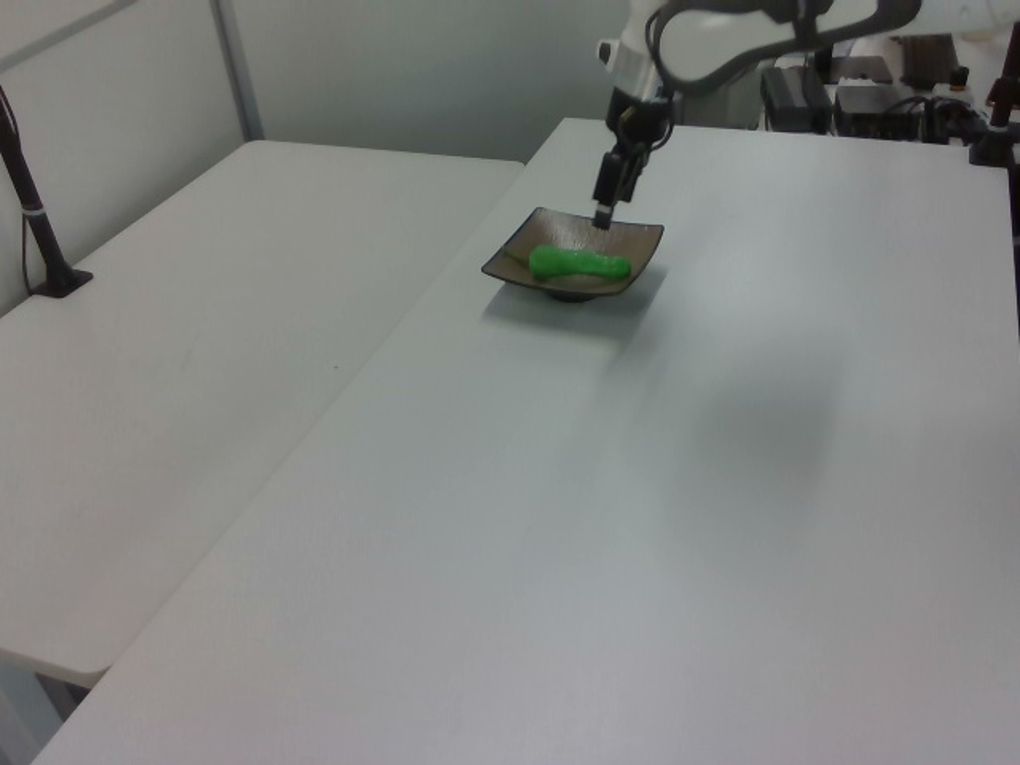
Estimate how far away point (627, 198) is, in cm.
128.7
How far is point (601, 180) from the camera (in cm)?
116.1
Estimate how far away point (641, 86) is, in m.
1.110
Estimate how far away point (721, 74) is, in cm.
96.9
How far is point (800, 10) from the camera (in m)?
0.908
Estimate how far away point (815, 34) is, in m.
0.912
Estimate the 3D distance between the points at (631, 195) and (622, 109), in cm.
16.1
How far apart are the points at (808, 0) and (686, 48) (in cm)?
12.2
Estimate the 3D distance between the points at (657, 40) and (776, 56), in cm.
12.4
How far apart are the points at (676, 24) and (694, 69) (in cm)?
4.7
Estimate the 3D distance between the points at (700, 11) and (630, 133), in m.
0.215
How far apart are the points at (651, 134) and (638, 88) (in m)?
0.062
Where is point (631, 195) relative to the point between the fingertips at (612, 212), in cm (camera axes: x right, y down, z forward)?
2.8, -2.7, 2.4
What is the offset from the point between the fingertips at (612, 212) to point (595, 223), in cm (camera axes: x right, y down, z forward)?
-2.6, 2.1, -4.3
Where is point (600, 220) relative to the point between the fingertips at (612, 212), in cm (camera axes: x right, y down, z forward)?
-2.1, 1.8, -4.8
